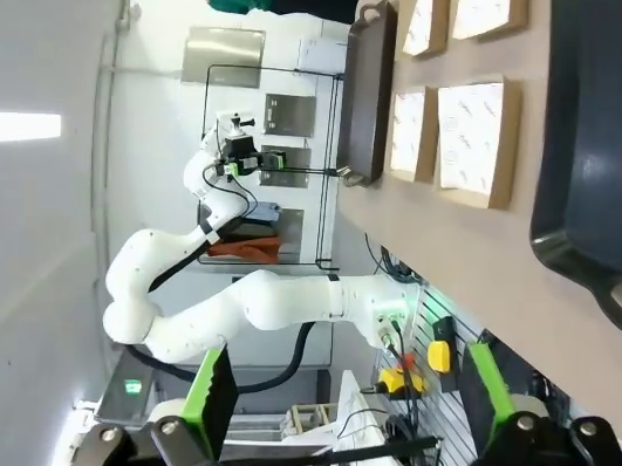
[request] what depth is the spot at (155, 5) at
Roughly is fine. Write numbers in words.
[reply] Three hundred eighty-four centimetres.
[request] How far apart, point to point, are the spot at (168, 391) and the spot at (286, 177)? Roughly is fine. Write numbers in words.
[reply] Two hundred sixty-eight centimetres.
[request] Are the camera and the spot at (253, 89) more than 960 centimetres apart?
[reply] Nope.
[request] How far from the camera would you say the spot at (147, 54) is? Roughly is fine. Write numbers in words.
[reply] Three hundred ninety-one centimetres.
[request] The spot at (143, 210) is less than 1000 centimetres from camera, true?
[reply] Yep.
[request] Estimate the distance from the camera to the spot at (286, 177). Roughly is fine. Write numbers in words.
[reply] Four hundred thirty-four centimetres.
[request] What is the depth value of the spot at (288, 24)? Roughly is fine. Write numbers in words.
[reply] Four hundred seven centimetres.
